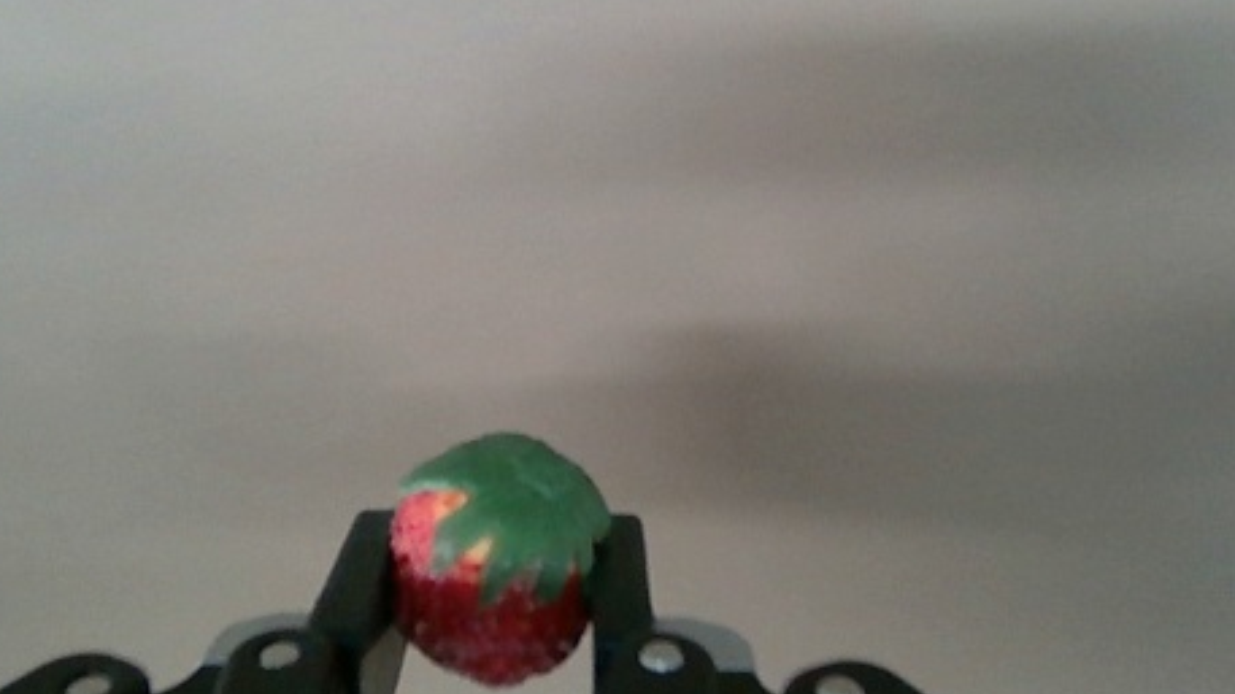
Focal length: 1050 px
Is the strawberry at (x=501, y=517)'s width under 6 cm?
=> Yes
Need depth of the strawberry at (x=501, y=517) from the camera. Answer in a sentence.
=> In this image, the depth of the strawberry at (x=501, y=517) is roughly 13.7 cm.
